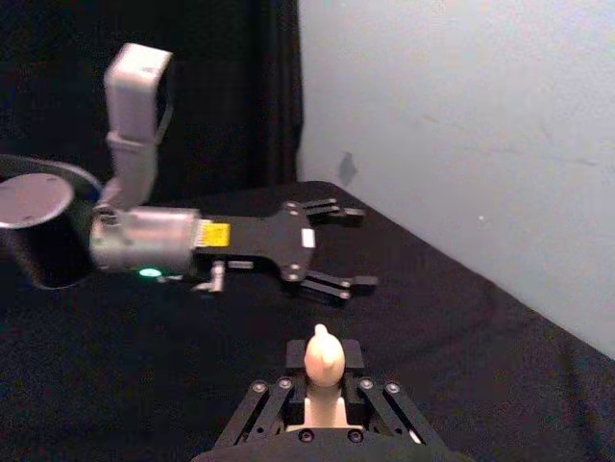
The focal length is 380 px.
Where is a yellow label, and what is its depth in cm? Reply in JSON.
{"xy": [214, 233], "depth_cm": 31.3}
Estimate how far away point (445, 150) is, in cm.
53.2
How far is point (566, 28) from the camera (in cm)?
36.3
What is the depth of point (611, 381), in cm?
34.9
